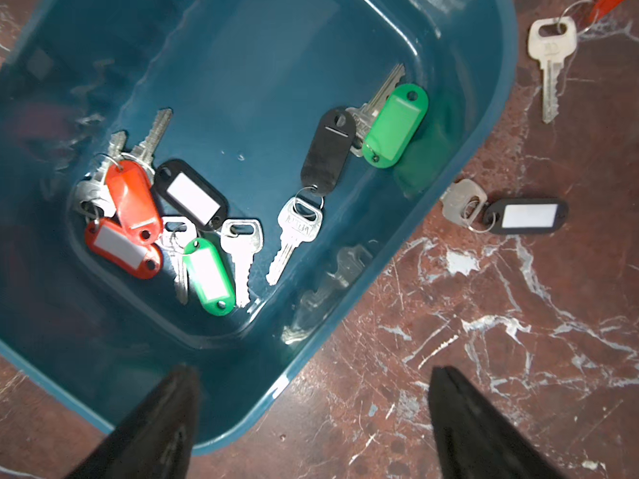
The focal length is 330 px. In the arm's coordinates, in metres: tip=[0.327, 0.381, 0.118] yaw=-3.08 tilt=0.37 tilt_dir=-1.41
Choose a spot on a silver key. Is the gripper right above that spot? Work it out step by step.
Silver key: pixel (299, 227)
Where the gripper would land: (318, 305)
Error right in the image ≈ -0.013 m
Error up in the image ≈ 0.021 m
Image right, in the arm's axes = (cos(yaw), sin(yaw)) = (cos(-3.08), sin(-3.08)) = (-0.998, -0.062)
Image up, in the arm's axes = (-sin(yaw), cos(yaw)) = (0.062, -0.998)
Move = error right × image right + error up × image up = -0.013 × (-0.998, -0.062) + 0.021 × (0.062, -0.998) = (0.014, -0.020) m
New position = tip + move = (0.327, 0.381) + (0.014, -0.020) = (0.341, 0.361) m
Length of the move = √(0.014² + (-0.020)²) = 0.024 m
Lined up (within 0.02 m)? 0.024 ≥ 0.02, so no
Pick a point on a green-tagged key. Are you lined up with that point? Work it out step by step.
Green-tagged key: pixel (402, 114)
Where the gripper would land: (318, 305)
Error right in the image ≈ 0.045 m
Error up in the image ≈ 0.082 m
Image right, in the arm's axes = (cos(yaw), sin(yaw)) = (cos(-3.08), sin(-3.08)) = (-0.998, -0.062)
Image up, in the arm's axes = (-sin(yaw), cos(yaw)) = (0.062, -0.998)
Move = error right × image right + error up × image up = 0.045 × (-0.998, -0.062) + 0.082 × (0.062, -0.998) = (-0.040, -0.085) m
New position = tip + move = (0.327, 0.381) + (-0.040, -0.085) = (0.287, 0.296) m
Length of the move = √((-0.040)² + (-0.085)²) = 0.094 m
Lined up (within 0.02 m)? 0.094 ≥ 0.02, so no
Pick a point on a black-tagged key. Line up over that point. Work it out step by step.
Black-tagged key: pixel (331, 143)
Where the gripper would land: (318, 305)
Error right in the image ≈ 0.006 m
Error up in the image ≈ 0.068 m
Image right, in the arm's axes = (cos(yaw), sin(yaw)) = (cos(-3.08), sin(-3.08)) = (-0.998, -0.062)
Image up, in the arm's axes = (-sin(yaw), cos(yaw)) = (0.062, -0.998)
Move = error right × image right + error up × image up = 0.006 × (-0.998, -0.062) + 0.068 × (0.062, -0.998) = (-0.002, -0.068) m
New position = tip + move = (0.327, 0.381) + (-0.002, -0.068) = (0.325, 0.313) m
Length of the move = √((-0.002)² + (-0.068)²) = 0.068 m
Already lined up (within 0.02 m)? 0.068 ≥ 0.02, so no
